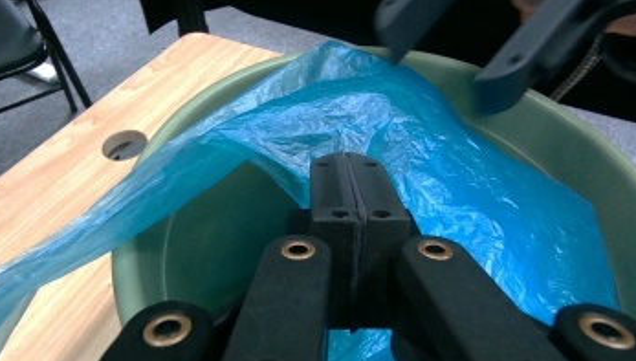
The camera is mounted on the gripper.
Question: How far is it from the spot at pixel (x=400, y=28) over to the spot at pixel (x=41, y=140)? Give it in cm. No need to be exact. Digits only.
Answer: 146

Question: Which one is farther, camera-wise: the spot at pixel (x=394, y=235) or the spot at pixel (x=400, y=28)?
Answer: spot at pixel (x=400, y=28)

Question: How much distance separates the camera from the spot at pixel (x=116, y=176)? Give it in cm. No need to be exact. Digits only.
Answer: 41

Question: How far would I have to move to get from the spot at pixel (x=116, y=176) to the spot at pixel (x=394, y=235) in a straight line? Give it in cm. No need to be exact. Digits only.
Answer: 40

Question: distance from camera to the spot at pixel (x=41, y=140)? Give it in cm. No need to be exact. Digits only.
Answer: 127

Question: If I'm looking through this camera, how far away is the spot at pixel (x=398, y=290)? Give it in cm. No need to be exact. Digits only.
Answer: 8

